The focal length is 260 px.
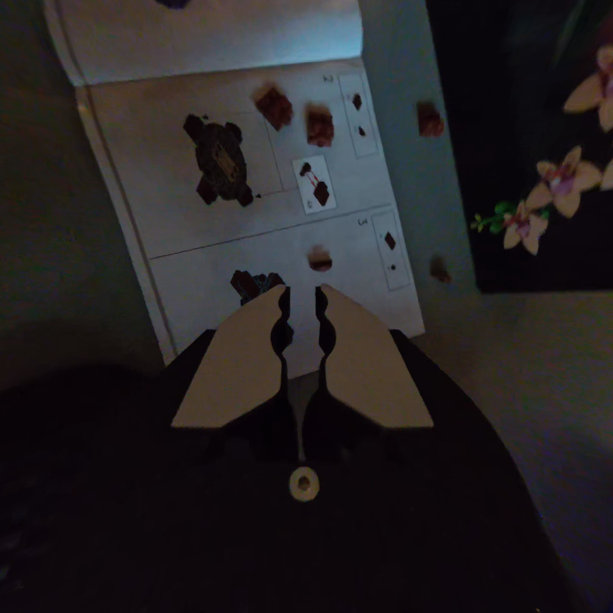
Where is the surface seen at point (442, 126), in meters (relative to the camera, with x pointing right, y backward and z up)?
(0.097, -0.184, 0.129)

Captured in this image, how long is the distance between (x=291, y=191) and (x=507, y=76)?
13.9 centimetres

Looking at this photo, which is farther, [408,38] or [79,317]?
[408,38]

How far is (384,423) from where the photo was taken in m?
0.064

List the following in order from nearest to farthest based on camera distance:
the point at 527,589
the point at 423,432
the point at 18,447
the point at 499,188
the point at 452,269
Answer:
the point at 527,589 < the point at 423,432 < the point at 18,447 < the point at 499,188 < the point at 452,269

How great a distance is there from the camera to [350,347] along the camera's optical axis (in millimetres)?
87

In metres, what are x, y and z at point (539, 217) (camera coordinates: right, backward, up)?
(0.135, -0.149, 0.052)

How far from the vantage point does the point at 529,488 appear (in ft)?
0.719

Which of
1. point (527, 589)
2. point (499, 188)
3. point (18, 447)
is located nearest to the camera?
point (527, 589)

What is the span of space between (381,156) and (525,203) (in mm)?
94

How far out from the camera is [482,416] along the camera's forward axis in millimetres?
66

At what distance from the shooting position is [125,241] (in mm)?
151

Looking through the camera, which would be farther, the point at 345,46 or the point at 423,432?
the point at 345,46

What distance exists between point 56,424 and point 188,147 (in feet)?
0.550

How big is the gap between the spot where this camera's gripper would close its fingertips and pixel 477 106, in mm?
167

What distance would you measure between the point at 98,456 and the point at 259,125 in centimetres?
18.4

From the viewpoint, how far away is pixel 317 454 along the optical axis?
0.175m

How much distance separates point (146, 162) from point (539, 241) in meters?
0.237

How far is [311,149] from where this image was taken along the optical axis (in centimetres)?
17.2

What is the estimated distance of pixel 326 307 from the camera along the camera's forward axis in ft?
0.348

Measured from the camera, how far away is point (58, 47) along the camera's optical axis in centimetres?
13.7

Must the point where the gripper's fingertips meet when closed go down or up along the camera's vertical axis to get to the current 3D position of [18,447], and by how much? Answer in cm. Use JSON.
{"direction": "down", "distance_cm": 8.0}

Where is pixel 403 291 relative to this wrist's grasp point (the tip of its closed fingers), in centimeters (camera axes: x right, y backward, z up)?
(7.3, -4.6, 0.0)

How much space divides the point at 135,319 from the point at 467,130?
252mm

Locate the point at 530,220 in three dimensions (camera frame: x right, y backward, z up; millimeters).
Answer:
(134, -154, 51)

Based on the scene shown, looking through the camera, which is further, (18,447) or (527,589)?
(18,447)

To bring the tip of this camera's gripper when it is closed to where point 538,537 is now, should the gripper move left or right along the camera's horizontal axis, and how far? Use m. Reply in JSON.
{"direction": "right", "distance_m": 0.043}
